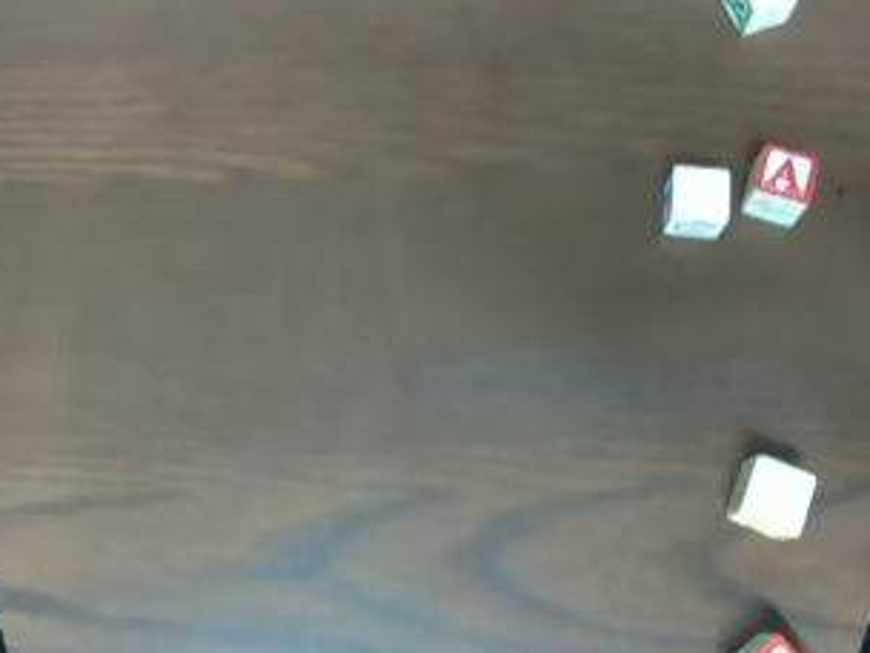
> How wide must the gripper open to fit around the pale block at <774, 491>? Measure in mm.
Probably around 36 millimetres.
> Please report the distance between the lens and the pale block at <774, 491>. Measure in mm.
Somewhere near 447 millimetres.
